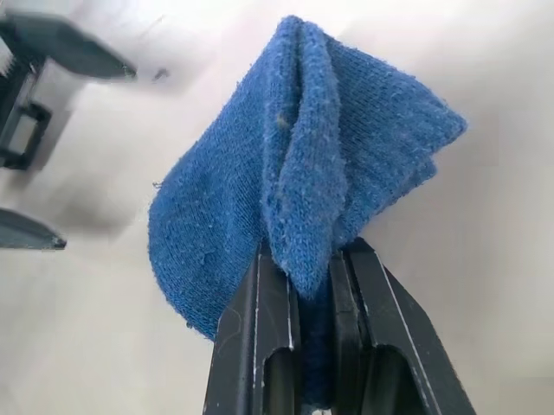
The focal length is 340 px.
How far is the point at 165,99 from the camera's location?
0.594ft

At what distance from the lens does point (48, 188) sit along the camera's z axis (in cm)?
19.1

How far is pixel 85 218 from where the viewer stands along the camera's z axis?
0.578 ft

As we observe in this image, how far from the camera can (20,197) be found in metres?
0.196

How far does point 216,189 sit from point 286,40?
0.152 ft

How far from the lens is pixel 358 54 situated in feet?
0.280

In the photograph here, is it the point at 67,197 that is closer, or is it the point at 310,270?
the point at 310,270

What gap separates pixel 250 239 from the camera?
9.4cm

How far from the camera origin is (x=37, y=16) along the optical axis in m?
0.160

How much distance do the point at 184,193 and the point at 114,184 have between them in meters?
0.088

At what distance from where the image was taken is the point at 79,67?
163 millimetres

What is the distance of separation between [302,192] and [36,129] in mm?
191

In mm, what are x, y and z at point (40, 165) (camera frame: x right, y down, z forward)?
(-136, -24, 199)

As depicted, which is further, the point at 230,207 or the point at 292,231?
the point at 230,207

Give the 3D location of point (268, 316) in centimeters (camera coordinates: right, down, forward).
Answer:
(-0.1, 2.0, 6.2)

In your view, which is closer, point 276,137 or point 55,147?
point 276,137

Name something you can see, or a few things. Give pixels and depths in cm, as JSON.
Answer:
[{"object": "blue sock", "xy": [304, 174], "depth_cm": 6.7}]

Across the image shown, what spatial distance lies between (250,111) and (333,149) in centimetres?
3.6
